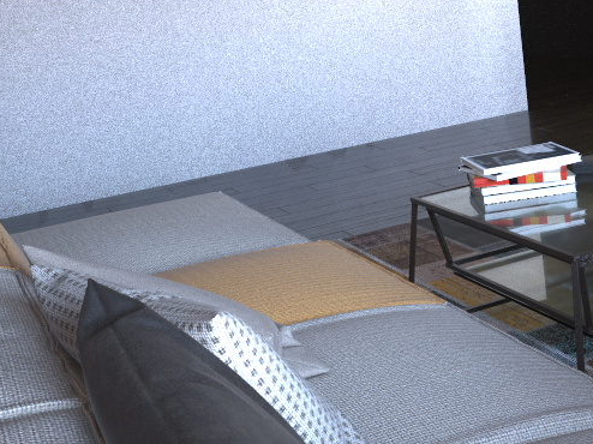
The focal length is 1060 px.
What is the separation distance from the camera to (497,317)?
305cm

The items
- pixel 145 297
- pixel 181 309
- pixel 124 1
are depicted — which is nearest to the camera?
pixel 181 309

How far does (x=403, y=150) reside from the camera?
5626 millimetres

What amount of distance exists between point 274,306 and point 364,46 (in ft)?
12.7

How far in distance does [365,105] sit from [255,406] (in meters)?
4.92

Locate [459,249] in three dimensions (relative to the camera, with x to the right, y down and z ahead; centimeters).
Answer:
(57, 10, 374)

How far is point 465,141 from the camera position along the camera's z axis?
5650 mm

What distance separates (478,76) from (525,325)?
3.43m

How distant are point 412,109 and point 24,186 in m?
2.15

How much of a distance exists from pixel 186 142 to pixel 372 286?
3446 mm

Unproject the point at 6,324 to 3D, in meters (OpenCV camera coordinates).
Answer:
(-0.41, 0.14, 1.57)

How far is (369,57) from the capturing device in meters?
5.88

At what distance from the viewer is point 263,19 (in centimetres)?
563

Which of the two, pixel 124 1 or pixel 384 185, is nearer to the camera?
pixel 384 185

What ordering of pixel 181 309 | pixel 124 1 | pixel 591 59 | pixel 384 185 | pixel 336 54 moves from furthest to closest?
pixel 591 59 > pixel 336 54 > pixel 124 1 > pixel 384 185 > pixel 181 309

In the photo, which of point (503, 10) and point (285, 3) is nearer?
point (285, 3)

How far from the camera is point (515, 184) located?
2698 millimetres

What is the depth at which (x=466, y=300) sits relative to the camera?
10.6 feet

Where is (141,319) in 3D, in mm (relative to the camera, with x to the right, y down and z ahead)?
(-169, 106, 1200)

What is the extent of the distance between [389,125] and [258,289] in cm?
384

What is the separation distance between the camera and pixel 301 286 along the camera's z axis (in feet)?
7.50

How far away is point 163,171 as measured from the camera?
220 inches

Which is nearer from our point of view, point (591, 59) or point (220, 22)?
point (220, 22)
